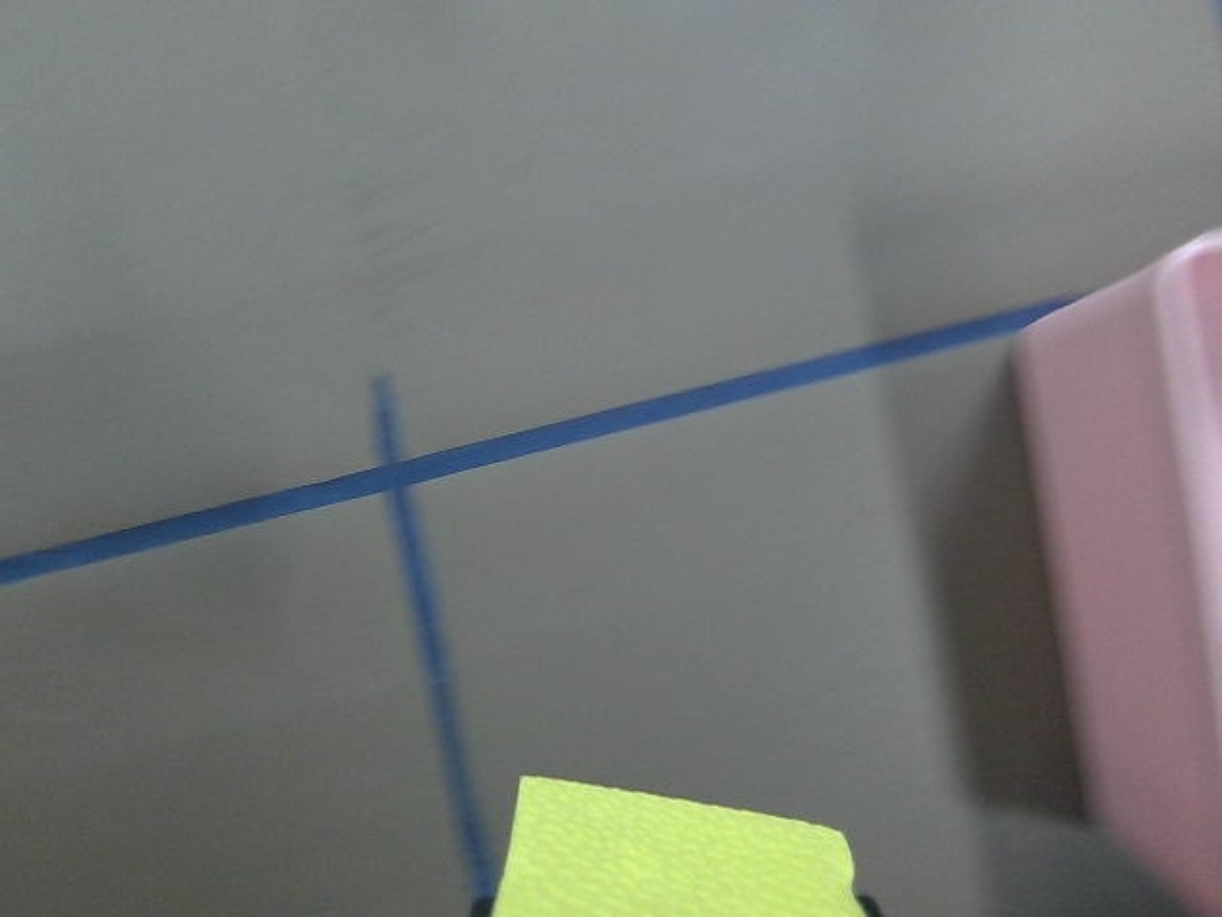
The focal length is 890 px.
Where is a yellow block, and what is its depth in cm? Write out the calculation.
Location: (596, 851)
Edges: (510, 847), (846, 847)
Apparent span = 846 - 510 = 336 px
Physical span ≈ 5.5 cm
Distance = focal length · physical span / apparent span = 890 · 5.5 / 336 = 14.6 cm
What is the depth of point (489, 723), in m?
0.35
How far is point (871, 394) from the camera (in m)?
0.37
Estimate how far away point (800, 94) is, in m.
0.37
